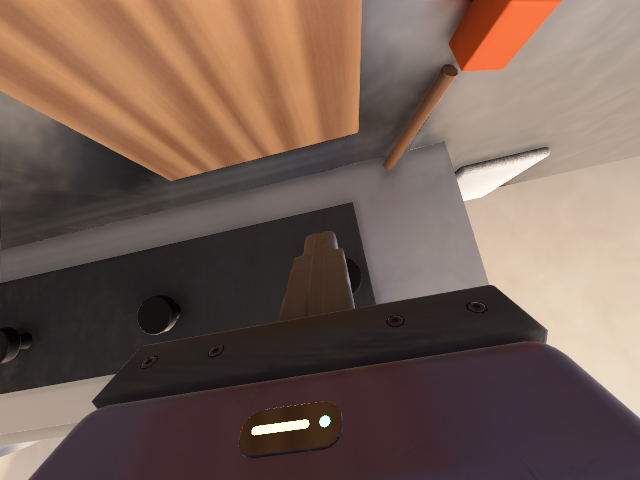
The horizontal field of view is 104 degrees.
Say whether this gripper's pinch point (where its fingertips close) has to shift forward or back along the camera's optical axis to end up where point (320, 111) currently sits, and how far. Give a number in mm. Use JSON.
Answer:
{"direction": "forward", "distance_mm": 115}

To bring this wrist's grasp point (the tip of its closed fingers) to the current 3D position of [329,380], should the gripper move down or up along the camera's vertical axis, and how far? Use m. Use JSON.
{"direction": "down", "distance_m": 0.024}

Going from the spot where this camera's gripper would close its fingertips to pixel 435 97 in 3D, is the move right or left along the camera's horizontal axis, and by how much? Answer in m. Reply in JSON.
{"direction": "right", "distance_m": 0.145}

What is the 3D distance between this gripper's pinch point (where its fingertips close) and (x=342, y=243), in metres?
0.294

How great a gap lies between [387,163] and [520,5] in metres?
0.264

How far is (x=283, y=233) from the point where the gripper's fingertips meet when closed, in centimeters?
32.0

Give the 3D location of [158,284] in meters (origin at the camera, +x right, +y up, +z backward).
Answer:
(-0.335, -0.092, -0.516)

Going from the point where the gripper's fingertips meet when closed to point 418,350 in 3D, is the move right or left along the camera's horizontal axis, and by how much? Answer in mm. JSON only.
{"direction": "right", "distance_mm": 20}

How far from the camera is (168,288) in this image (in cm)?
51.2

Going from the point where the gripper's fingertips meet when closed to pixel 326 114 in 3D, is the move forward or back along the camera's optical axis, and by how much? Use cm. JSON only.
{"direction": "forward", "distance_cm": 12.3}

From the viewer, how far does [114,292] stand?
527 mm

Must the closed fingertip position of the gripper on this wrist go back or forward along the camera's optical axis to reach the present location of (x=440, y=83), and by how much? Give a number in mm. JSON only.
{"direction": "forward", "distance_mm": 115}

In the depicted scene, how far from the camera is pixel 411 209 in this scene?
1.555 feet

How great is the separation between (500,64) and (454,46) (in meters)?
0.049

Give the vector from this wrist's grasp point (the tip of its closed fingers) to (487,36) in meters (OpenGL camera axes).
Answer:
(0.144, 0.184, -0.032)

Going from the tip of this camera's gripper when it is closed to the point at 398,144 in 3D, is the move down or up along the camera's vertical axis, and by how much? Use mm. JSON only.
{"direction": "up", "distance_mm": 162}

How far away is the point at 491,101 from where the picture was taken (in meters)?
0.387

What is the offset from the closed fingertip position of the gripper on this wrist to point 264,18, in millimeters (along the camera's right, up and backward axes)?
(-44, 173, -2)

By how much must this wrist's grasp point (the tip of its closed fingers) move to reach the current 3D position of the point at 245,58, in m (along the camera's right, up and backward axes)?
(-0.067, 0.163, -0.030)
